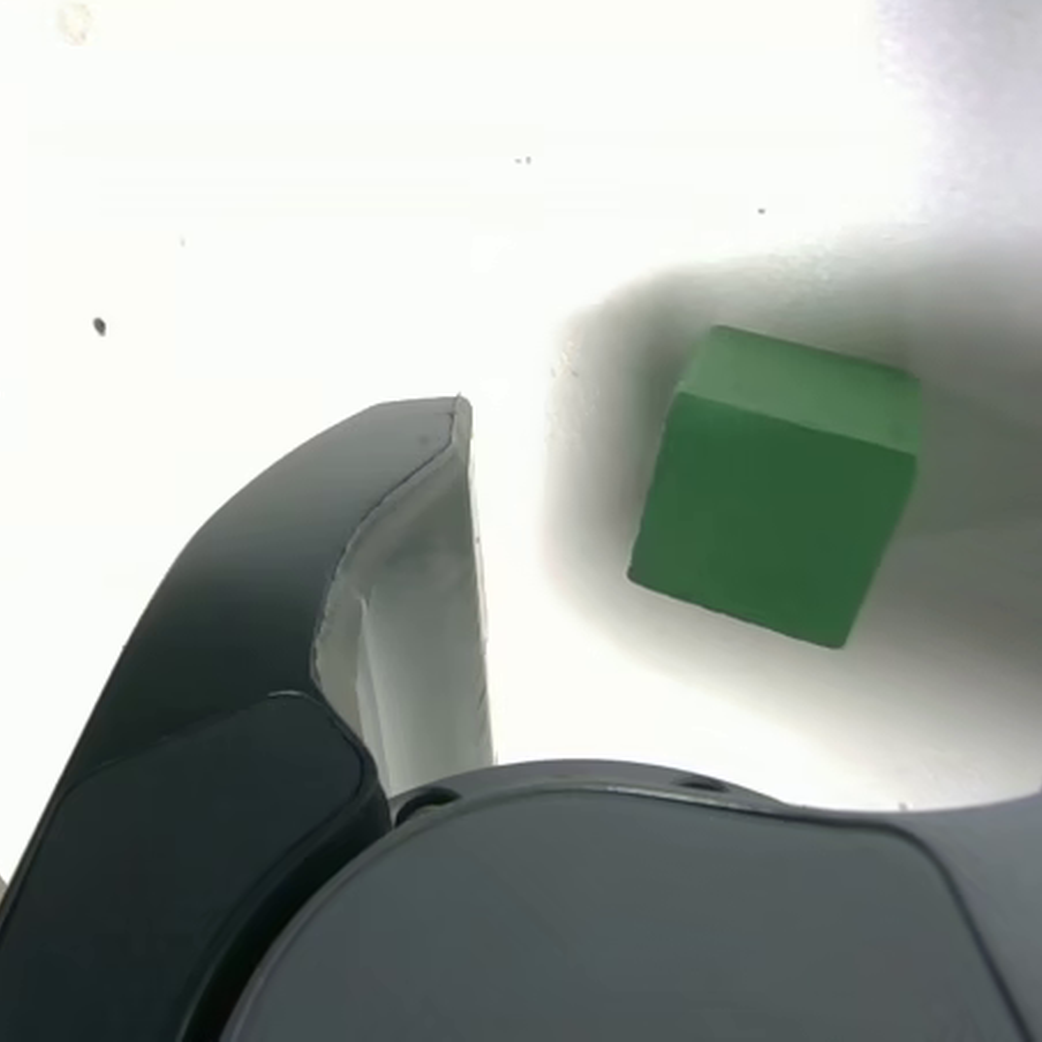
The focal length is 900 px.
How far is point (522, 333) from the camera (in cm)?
19.8
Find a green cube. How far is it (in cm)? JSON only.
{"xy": [778, 482], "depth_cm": 14.8}
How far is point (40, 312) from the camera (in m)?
0.26
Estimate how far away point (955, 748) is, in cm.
20.0
